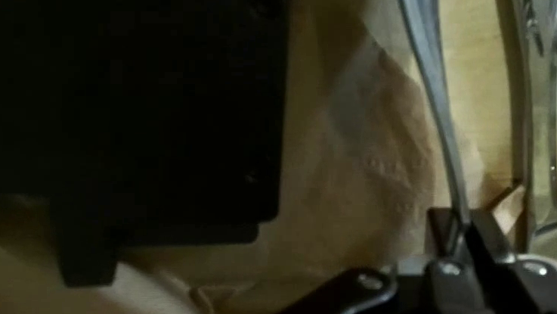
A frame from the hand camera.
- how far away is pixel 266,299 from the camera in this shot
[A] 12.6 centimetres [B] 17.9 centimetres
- B
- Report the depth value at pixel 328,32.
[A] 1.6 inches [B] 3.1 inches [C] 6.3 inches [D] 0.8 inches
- C
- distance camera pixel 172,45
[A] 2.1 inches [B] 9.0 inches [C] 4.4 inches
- C
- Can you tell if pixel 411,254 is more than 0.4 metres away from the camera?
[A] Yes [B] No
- B
